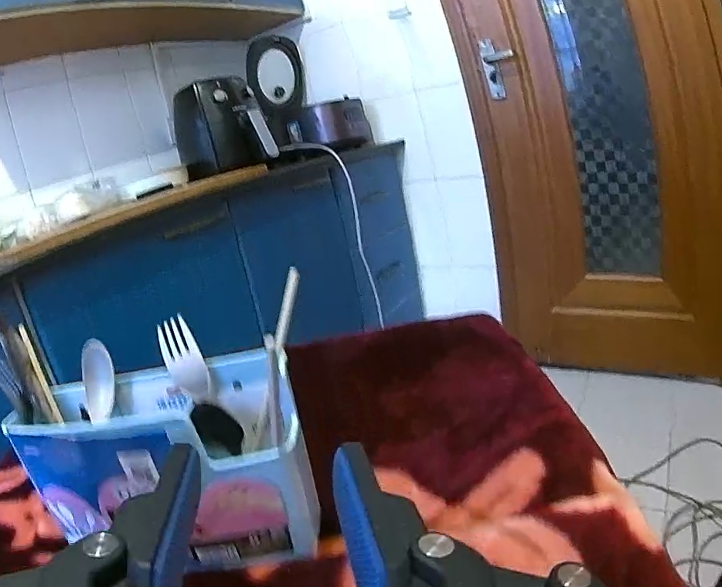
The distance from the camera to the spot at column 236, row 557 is 9.9 in.
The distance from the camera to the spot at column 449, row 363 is 18.2 in.
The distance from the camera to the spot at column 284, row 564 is 10.0 in.
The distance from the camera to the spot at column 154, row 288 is 31.6 in.
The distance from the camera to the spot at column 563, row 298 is 55.8 in.
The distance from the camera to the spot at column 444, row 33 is 51.5 in.
